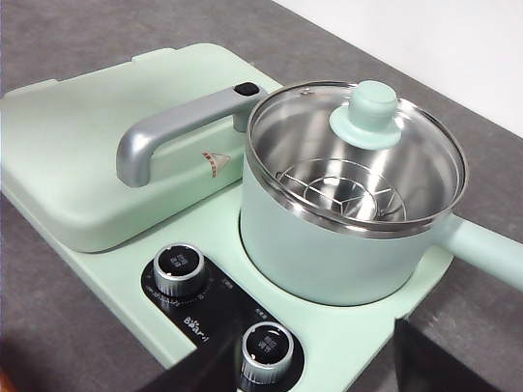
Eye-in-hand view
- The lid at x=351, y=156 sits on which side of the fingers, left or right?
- I'd say right.
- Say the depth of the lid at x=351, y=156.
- The depth is 37.1cm.
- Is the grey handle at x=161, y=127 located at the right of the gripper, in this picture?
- Nope
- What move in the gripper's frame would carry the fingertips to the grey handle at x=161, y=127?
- The gripper should go 10.9cm to the left, 2.8cm up and 20.7cm forward.
